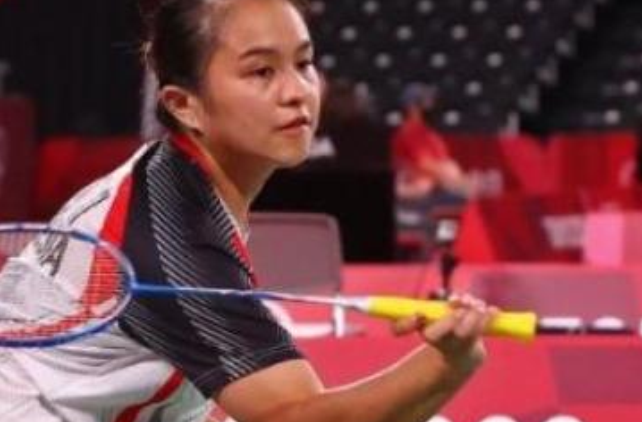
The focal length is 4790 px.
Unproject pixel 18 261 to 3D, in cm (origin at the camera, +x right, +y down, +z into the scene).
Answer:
(-36, 6, 570)

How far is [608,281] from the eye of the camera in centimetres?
1201

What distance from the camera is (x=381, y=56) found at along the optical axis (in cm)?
3762

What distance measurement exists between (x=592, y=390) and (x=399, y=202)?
15.2 m

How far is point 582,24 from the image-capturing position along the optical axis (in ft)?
124

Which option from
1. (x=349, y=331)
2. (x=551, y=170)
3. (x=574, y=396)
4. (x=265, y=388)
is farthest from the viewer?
(x=551, y=170)

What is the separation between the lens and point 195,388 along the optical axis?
18.2ft

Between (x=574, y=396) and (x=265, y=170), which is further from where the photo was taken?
(x=574, y=396)

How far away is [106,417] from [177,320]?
29cm

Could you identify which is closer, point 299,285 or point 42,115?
point 299,285

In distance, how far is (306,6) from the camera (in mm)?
5750

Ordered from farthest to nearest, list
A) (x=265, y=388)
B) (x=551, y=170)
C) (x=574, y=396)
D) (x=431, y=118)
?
(x=431, y=118) → (x=551, y=170) → (x=574, y=396) → (x=265, y=388)

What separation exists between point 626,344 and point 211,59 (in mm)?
2703

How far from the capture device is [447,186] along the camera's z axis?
23.5 meters

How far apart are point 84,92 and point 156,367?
102ft

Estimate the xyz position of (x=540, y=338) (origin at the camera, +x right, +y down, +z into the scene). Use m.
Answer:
(0.38, 0.22, 8.21)

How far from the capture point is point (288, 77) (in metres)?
5.51

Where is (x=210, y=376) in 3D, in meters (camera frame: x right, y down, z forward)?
(-0.12, 0.18, 5.35)

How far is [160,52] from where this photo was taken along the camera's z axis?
18.7 ft

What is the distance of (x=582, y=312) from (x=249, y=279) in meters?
6.60

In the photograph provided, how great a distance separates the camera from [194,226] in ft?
17.8

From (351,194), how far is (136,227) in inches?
458
